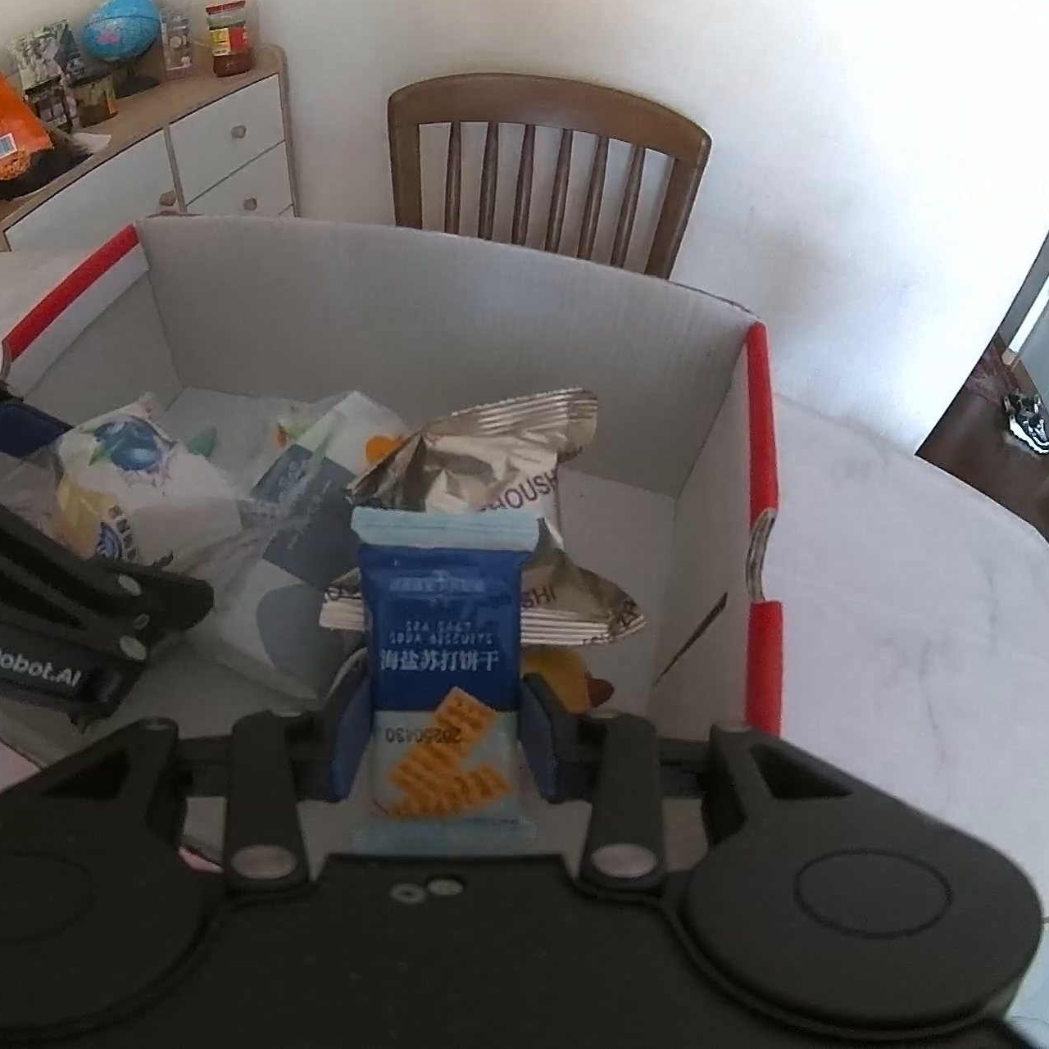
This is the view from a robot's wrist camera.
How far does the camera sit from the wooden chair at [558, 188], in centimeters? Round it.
approx. 81 cm
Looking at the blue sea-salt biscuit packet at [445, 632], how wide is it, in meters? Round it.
approx. 0.04 m
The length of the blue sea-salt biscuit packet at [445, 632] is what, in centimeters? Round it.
approx. 7 cm
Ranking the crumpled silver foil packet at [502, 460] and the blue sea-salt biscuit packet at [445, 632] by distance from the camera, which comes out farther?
the crumpled silver foil packet
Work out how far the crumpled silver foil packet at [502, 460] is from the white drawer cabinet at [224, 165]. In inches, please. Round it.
approx. 35 in
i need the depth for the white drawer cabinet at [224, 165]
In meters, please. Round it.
approx. 0.76 m
